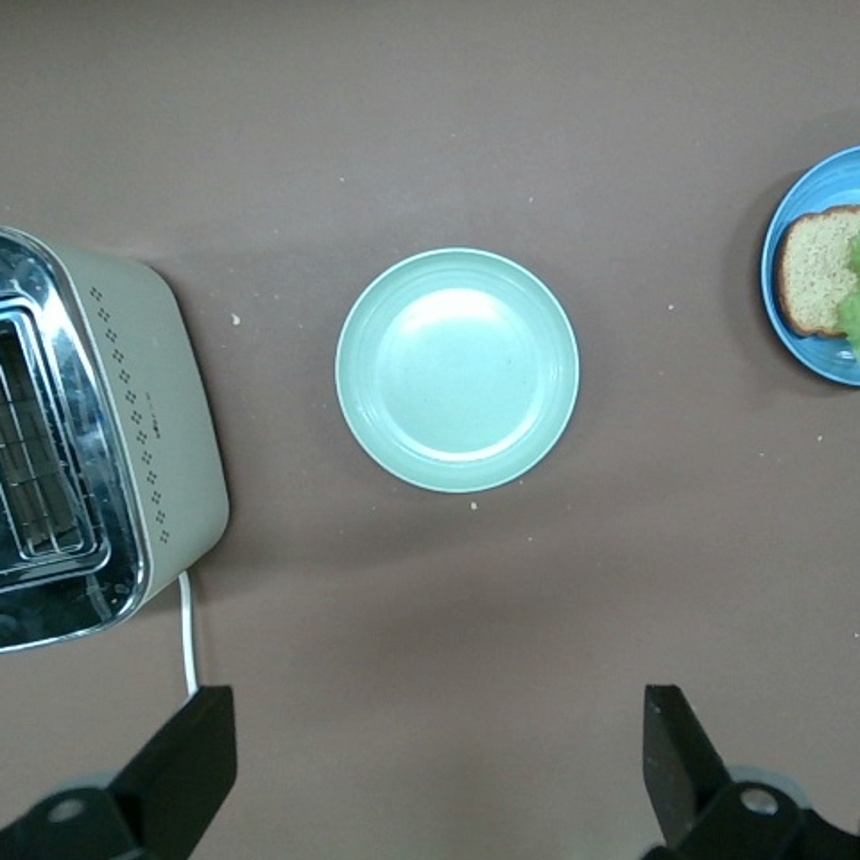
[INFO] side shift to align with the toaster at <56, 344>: 9.3 inches to the left
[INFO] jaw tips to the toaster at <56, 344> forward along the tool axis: 9.4 inches
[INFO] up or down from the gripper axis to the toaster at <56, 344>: up
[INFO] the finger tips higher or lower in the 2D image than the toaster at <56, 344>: lower
